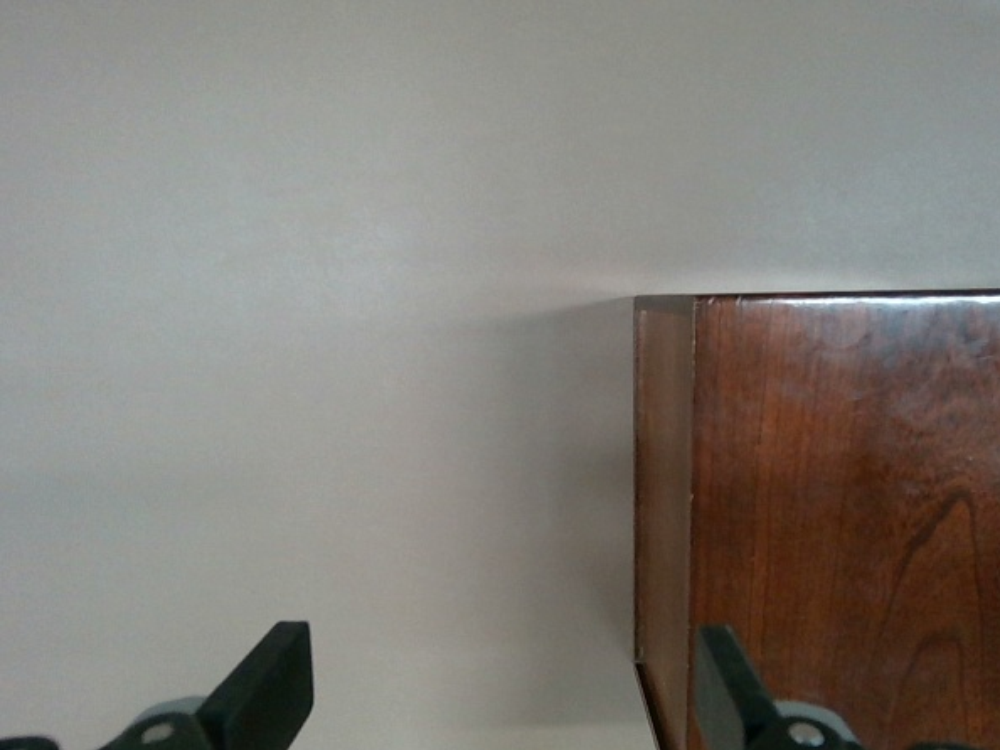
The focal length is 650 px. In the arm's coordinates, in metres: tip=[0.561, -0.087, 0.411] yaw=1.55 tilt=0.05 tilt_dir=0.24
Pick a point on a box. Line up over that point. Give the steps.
Box: pixel (876, 508)
Where the gripper would land: (527, 419)
Gap right in the image ≈ 0.206 m
Gap up in the image ≈ -0.028 m
Image right, in the arm's axes = (cos(yaw), sin(yaw)) = (cos(1.55), sin(1.55)) = (0.021, 1.000)
Image up, in the arm's axes = (-sin(yaw), cos(yaw)) = (-1.000, 0.021)
Move = gap right × image right + gap up × image up = 0.206 × (0.021, 1.000) + (-0.028) × (-1.000, 0.021) = (0.032, 0.205) m
Goal = tip + move = (0.561, -0.087) + (0.032, 0.205) = (0.593, 0.118) m
Distance to move = √(0.032² + 0.205²) = 0.207 m
Already lined up (within 0.02 m)? 0.207 ≥ 0.02, so no
